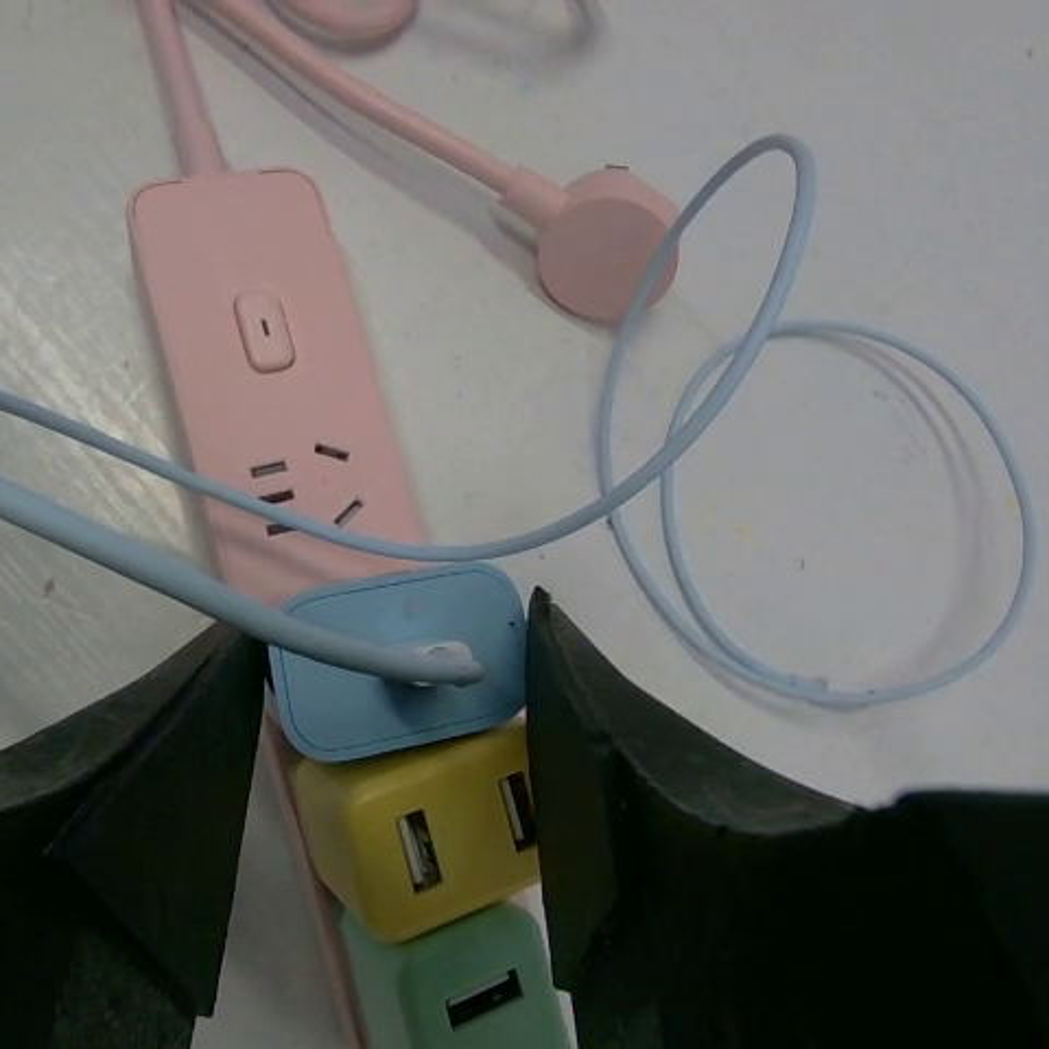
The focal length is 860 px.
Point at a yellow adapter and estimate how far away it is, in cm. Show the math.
Pixel: (425, 842)
Endpoints: (407, 751), (439, 925)
Size in pixels = √((439 − 407)² + (925 − 751)²) = 177 px
Actual size ≈ 2.5 cm
Distance = focal length × actual size / size in pixels = 860 × 2.5 / 177 = 12.1 cm
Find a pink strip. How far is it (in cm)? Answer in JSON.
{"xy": [261, 372], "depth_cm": 17.0}
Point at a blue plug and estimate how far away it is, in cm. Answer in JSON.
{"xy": [359, 682], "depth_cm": 13.2}
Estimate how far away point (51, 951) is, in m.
0.064
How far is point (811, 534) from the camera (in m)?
0.241
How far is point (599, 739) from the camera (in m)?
0.088
